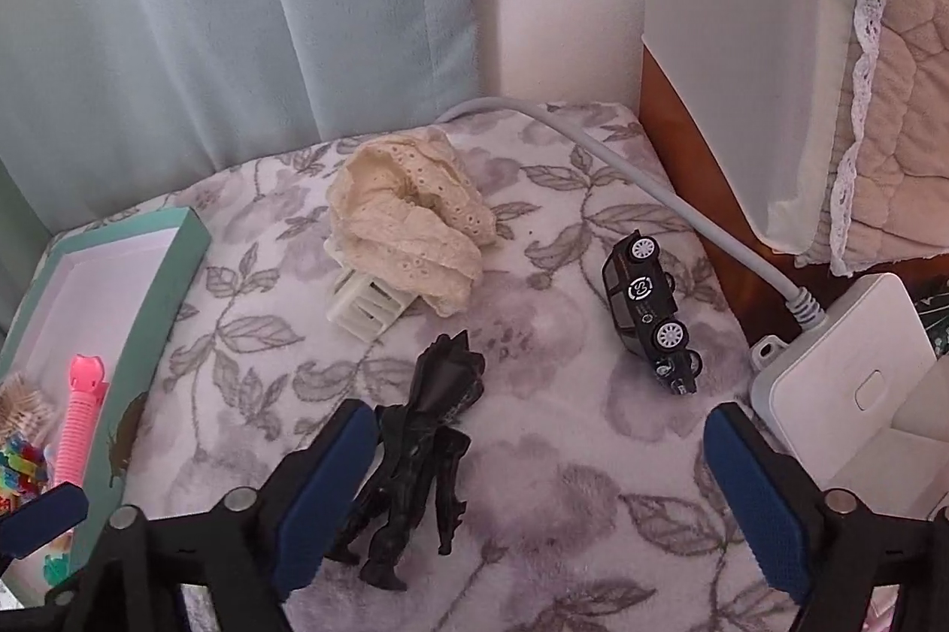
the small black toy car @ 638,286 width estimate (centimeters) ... 2.5
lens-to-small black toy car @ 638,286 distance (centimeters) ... 18.4
